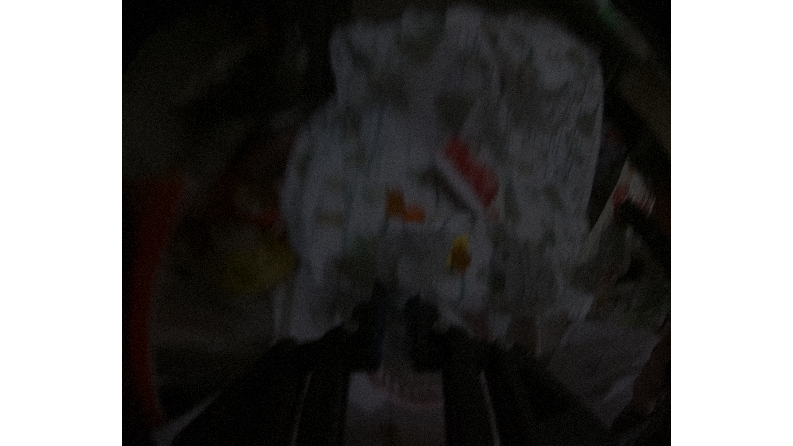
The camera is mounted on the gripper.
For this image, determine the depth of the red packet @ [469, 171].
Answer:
273 millimetres
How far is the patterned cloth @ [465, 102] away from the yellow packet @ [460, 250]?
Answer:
221 millimetres
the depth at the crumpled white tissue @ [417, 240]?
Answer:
107 millimetres
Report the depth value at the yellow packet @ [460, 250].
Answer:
274 millimetres
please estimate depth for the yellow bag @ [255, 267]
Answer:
345 millimetres
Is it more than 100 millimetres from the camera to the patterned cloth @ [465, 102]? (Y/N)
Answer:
Y
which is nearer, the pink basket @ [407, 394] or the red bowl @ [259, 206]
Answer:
the pink basket
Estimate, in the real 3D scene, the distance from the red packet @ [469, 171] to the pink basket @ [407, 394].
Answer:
396 millimetres
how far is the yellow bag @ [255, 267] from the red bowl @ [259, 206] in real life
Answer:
134 millimetres
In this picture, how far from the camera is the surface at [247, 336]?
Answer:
355 millimetres
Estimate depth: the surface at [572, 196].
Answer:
367 millimetres
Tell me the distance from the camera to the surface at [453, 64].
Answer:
208 millimetres
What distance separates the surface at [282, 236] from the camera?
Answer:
433 millimetres
